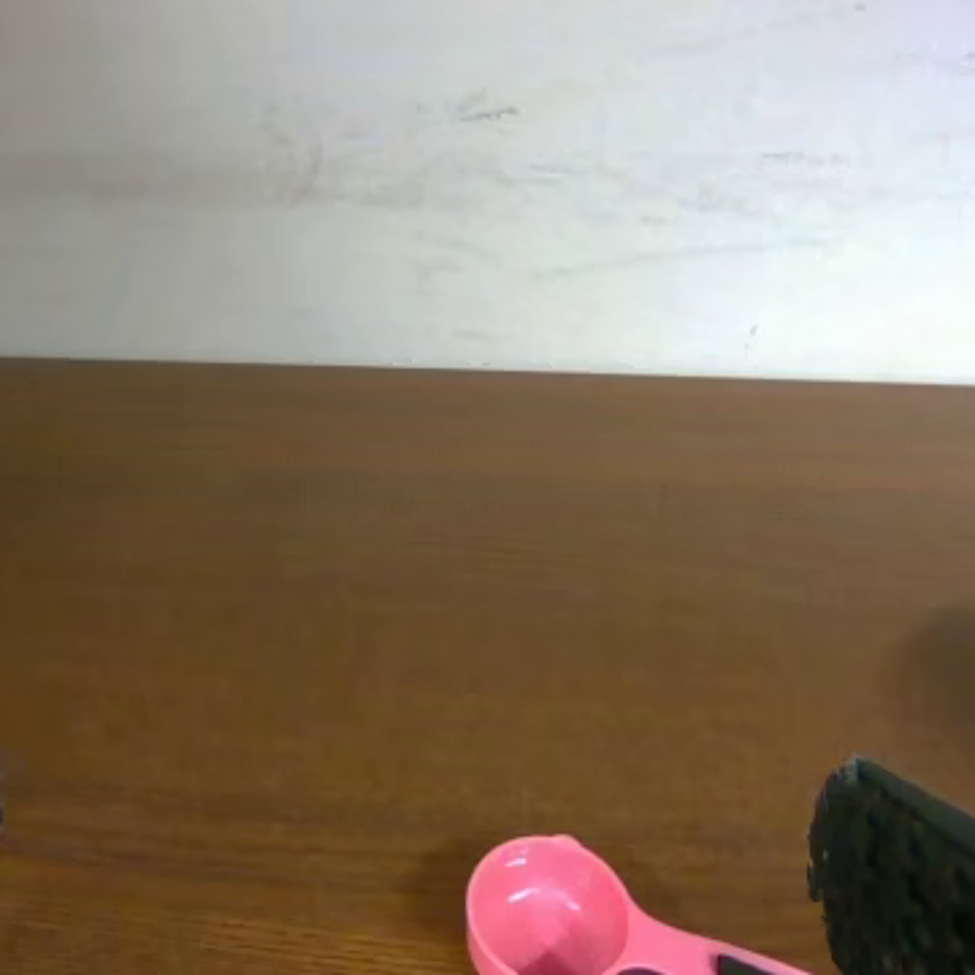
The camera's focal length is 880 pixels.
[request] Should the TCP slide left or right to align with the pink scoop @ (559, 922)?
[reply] right
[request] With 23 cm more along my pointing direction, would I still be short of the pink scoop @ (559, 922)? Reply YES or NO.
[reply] NO
